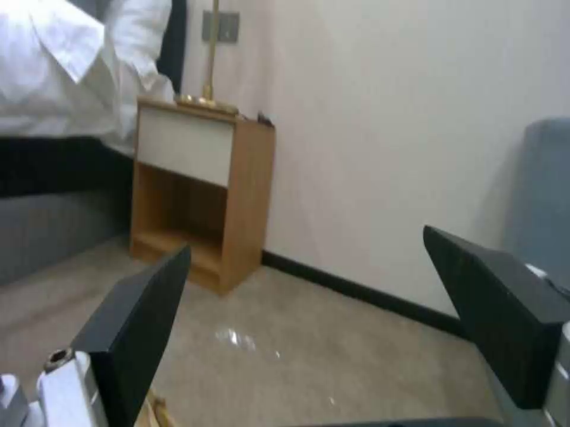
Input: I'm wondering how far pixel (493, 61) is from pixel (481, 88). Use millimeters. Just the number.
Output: 65
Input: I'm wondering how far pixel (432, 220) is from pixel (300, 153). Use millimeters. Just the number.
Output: 517
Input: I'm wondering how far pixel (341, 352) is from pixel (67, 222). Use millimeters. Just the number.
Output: 910
